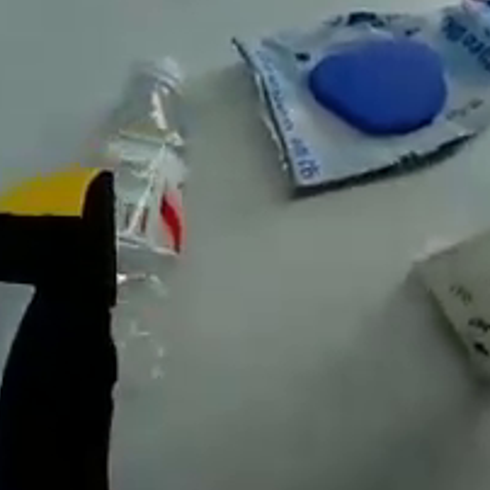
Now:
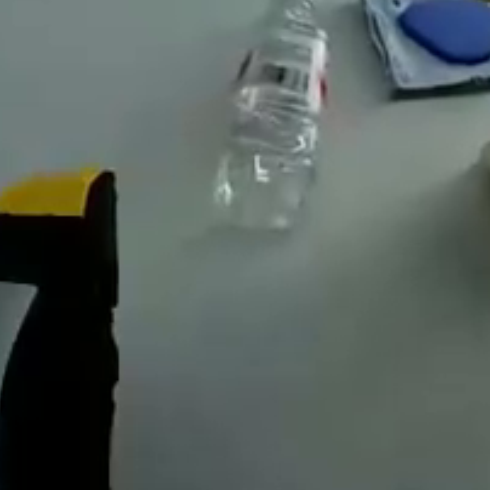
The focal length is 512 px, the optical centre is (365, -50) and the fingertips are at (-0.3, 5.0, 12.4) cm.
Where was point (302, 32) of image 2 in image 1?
[145, 143]
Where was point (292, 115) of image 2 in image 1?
[133, 256]
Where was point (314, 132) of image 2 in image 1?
[165, 278]
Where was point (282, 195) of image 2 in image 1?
[150, 343]
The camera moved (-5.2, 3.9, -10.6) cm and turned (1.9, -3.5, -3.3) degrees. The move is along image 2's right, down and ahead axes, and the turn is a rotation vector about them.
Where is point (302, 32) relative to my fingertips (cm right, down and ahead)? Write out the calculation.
Match in image 1: (145, 143)
Lens distortion: too large to triangulate
Estimated depth ≈ 32.0 cm
Right of the camera = (x − centre x) × depth ÷ focal length = (302 − 365) × 32.0 ÷ 512 = -3.9 cm
Down from the camera = (y − centre y) × depth ÷ focal length = (32 − (-50)) × 32.0 ÷ 512 = 5.1 cm
From the fingertips = (right, down, depth) − fingertips = (-3.9, 5.1, 32.0) − (-0.3, 5.0, 12.4) = (-3.6, 0.1, 19.6) cm
Between the fingers? no
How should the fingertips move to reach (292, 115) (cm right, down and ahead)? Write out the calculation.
Match in image 1: (133, 256)
Lens distortion: too large to triangulate
Estimated depth ≈ 27.1 cm
Right of the camera ≈ -4.0 cm
Down from the camera ≈ 9.1 cm
From the fingertips = (right, down, depth) − fingertips = (-4.0, 9.1, 27.1) − (-0.3, 5.0, 12.4) = (-3.7, 4.1, 14.7) cm
Between the fingers? no
